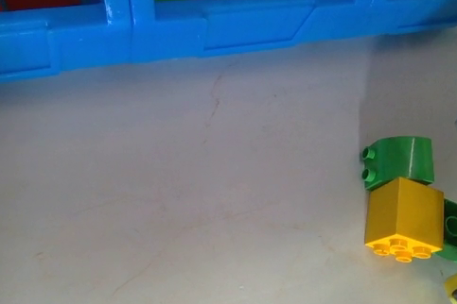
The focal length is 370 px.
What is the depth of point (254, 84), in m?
0.264
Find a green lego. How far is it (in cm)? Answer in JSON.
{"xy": [394, 158], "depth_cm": 23.9}
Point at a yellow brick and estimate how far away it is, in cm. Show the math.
Position in the image: (404, 227)
Edge pixels: (404, 178), (404, 261)
Size in pixels = 261 − 178 = 83 px
Physical size ≈ 5.2 cm
Depth = focal length × physical size / size in pixels = 370 × 5.2 / 83 = 23.2 cm
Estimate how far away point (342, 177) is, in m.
0.255
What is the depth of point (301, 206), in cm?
24.1
